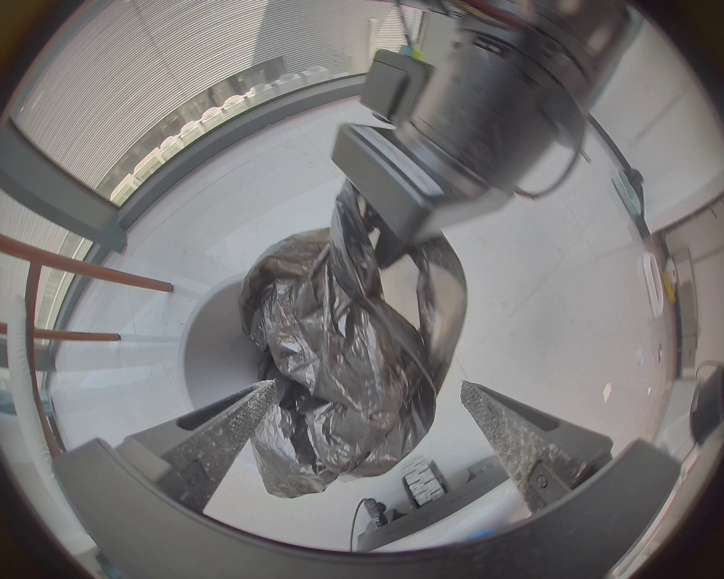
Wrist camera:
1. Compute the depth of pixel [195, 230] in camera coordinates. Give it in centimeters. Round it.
45 centimeters
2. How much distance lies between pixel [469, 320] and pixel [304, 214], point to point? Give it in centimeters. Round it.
49 centimeters
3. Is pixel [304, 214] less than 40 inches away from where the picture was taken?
Yes
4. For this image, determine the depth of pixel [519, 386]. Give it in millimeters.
422 millimeters
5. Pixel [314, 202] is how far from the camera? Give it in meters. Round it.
0.46 meters
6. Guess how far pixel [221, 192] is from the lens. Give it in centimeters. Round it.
47 centimeters
